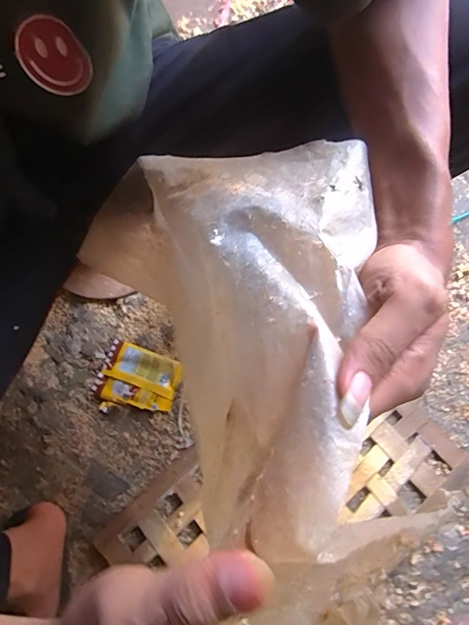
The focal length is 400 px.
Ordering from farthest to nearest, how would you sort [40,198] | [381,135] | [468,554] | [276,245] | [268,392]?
[468,554]
[40,198]
[381,135]
[276,245]
[268,392]

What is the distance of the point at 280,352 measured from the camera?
203 millimetres

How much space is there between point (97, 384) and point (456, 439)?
0.61 m

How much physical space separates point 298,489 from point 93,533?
604 millimetres

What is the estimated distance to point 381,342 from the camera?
0.587 ft

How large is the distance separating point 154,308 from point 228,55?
0.46m

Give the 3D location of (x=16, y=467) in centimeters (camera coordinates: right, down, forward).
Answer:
(-36.4, 25.9, 66.4)

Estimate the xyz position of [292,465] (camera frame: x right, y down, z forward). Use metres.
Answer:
(0.025, 0.065, 0.169)

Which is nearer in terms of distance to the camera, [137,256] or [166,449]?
[137,256]

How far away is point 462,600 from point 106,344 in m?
0.70

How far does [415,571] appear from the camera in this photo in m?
0.60

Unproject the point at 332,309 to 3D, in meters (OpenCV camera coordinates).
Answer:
(0.052, -0.002, 0.210)

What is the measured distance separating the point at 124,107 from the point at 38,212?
0.399ft

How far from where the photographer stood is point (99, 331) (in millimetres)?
739

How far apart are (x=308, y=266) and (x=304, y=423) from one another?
89mm

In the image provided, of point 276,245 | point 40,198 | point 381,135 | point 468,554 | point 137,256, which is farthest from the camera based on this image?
point 468,554

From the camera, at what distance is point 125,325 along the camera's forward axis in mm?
739

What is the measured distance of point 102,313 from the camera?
75.0 centimetres

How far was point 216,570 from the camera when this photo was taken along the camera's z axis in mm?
139

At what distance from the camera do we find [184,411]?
0.68 meters

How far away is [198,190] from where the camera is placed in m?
0.28

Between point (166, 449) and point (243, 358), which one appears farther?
point (166, 449)

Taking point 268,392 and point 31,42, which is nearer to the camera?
point 268,392
